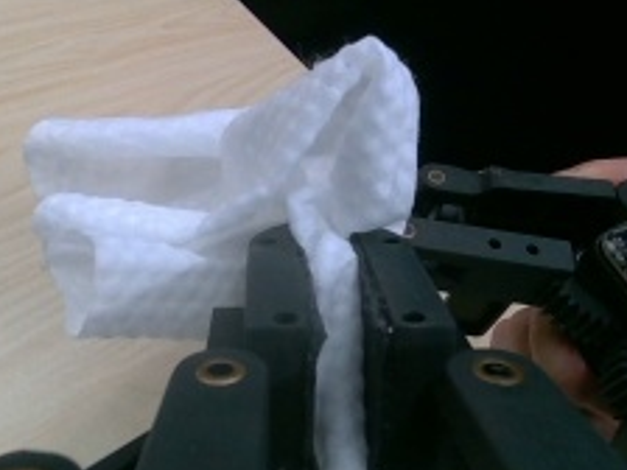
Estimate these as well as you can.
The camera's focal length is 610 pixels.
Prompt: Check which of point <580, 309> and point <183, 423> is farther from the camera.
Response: The more distant is point <580, 309>.

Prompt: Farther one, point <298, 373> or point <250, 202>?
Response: Point <250, 202>, it's more distant.

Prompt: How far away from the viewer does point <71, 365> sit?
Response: It's about 23.2 centimeters away.

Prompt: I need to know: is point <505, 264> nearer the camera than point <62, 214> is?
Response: No

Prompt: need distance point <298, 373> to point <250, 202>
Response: approx 4.3 centimeters

